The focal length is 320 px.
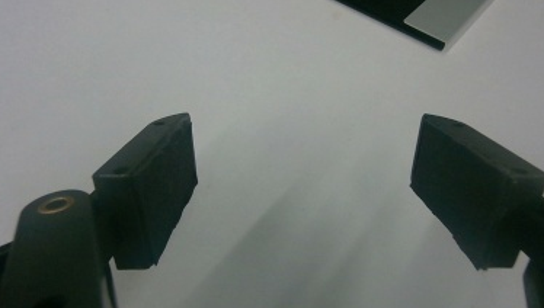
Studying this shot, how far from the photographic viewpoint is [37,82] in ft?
0.591

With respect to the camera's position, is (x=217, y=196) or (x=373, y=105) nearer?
(x=217, y=196)

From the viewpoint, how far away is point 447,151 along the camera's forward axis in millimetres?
89

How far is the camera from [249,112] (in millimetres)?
162

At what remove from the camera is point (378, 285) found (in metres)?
0.116

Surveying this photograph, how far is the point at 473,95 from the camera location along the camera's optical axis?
0.163m

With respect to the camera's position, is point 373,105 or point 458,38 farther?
point 458,38

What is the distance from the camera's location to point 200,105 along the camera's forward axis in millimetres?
166

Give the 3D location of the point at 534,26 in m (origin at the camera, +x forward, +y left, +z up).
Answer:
(0.191, -0.167, 0.081)

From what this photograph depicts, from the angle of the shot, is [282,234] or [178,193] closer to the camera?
[178,193]

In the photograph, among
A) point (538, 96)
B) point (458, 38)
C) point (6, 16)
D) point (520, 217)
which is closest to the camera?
point (520, 217)

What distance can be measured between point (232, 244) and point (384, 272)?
60 millimetres

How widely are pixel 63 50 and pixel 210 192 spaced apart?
139 millimetres

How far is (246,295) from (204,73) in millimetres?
119

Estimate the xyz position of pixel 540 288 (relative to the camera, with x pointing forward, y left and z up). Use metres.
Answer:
(0.063, -0.055, -0.028)

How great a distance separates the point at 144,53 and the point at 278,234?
0.448ft

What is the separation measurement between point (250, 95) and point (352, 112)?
5.4 cm

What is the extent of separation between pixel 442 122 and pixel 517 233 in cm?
3.7

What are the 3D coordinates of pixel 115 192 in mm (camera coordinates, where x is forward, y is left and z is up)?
(70, 34, -8)

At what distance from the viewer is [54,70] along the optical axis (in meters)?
0.185

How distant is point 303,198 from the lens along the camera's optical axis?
0.136m

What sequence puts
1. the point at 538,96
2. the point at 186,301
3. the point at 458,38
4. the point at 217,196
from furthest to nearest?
the point at 458,38
the point at 538,96
the point at 217,196
the point at 186,301

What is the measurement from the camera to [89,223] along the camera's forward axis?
0.064 metres
